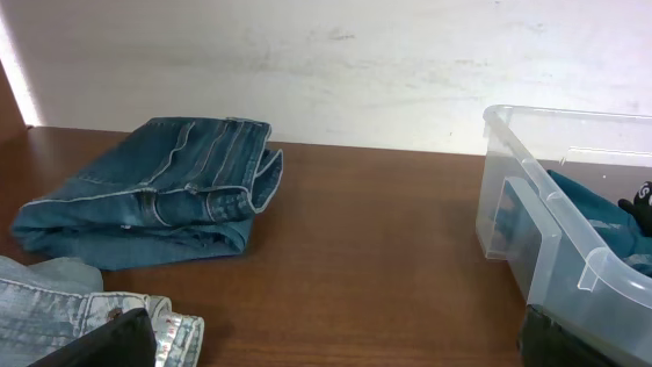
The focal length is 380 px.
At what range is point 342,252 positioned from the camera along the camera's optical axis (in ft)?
1.275

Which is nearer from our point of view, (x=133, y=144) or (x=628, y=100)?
(x=133, y=144)

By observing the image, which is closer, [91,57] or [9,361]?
[9,361]

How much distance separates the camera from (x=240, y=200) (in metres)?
0.362

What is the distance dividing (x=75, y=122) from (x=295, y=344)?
598mm

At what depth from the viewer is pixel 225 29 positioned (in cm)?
56.4

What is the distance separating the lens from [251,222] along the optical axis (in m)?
0.381

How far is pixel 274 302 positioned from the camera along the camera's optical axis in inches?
12.85

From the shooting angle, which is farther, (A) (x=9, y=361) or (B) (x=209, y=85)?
(B) (x=209, y=85)

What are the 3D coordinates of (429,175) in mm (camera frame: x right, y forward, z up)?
(151, 542, 11)

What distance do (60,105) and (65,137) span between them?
6.3cm

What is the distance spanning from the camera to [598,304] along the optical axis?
192mm

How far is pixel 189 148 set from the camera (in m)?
0.466

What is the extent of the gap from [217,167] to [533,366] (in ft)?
1.215

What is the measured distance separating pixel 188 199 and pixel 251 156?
0.345 ft

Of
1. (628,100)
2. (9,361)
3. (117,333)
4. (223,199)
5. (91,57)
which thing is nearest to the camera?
(117,333)

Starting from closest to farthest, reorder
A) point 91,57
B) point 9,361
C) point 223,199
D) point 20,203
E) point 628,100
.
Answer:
point 9,361
point 223,199
point 20,203
point 628,100
point 91,57

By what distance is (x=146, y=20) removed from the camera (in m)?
0.571

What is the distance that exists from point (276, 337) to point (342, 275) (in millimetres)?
90

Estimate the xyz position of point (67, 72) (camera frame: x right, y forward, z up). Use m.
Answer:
(-0.416, 0.623, 0.179)

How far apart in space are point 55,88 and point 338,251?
571 mm

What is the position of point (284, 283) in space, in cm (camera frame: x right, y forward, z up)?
(-3.8, 34.7, -9.3)

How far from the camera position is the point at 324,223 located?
17.04 inches
